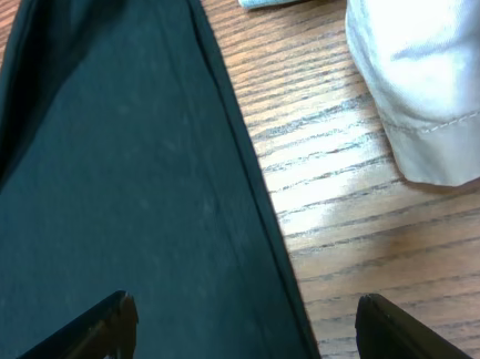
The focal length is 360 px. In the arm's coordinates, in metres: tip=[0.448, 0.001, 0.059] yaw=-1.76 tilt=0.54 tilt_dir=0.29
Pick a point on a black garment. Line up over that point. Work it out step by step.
Black garment: pixel (87, 194)
Going straight down, the gripper lands at: (286, 266)
Error right in the image ~ -0.108 m
Error up in the image ~ 0.031 m
Image right, in the arm's axes = (cos(yaw), sin(yaw)) = (cos(-1.76), sin(-1.76)) = (-0.188, -0.982)
Image up, in the arm's axes = (-sin(yaw), cos(yaw)) = (0.982, -0.188)
Move = error right * image right + error up * image up = -0.108 * (-0.188, -0.982) + 0.031 * (0.982, -0.188) = (0.051, 0.100) m
Target = tip + move = (0.448, 0.001) + (0.051, 0.100) = (0.499, 0.101) m
Length of the move = sqrt(0.051**2 + 0.100**2) = 0.112 m
Lined up before the move (within 0.02 m)? 0.112 >= 0.02, so no
